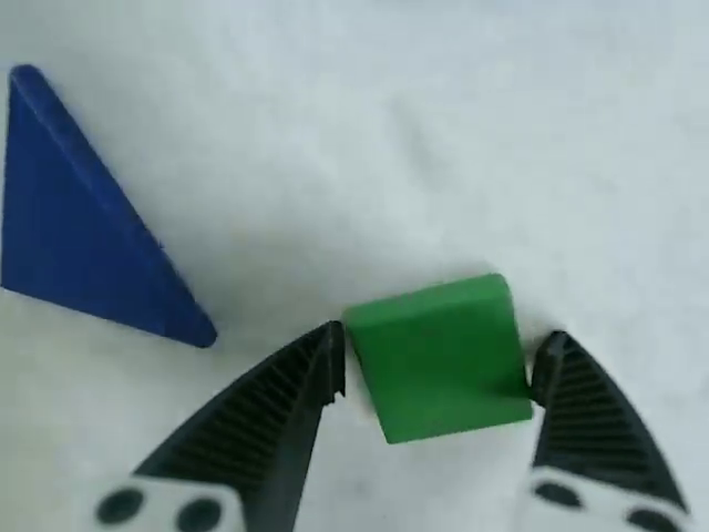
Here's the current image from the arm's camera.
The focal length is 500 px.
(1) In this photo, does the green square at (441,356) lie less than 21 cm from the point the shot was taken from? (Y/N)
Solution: Y
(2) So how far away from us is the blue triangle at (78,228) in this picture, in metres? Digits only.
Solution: 0.10
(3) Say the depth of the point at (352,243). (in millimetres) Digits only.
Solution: 108
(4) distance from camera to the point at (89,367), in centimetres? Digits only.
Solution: 13
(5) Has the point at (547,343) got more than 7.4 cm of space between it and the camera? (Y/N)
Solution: Y
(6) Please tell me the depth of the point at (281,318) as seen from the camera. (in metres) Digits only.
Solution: 0.12
